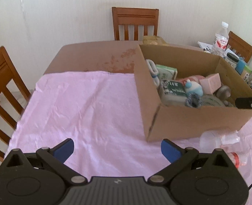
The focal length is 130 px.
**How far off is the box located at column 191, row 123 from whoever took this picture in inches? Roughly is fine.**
~8 in

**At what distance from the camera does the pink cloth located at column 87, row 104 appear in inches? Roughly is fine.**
~12 in

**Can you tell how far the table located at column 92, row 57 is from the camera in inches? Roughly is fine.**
~19 in

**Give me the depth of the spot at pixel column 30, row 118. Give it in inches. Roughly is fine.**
~10 in

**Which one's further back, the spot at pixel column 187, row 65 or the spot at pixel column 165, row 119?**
the spot at pixel column 187, row 65

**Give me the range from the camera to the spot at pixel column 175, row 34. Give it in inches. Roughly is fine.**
~42 in

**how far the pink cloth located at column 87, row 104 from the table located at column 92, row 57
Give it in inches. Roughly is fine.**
~10 in

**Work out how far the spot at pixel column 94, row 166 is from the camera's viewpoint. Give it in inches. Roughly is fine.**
~8 in

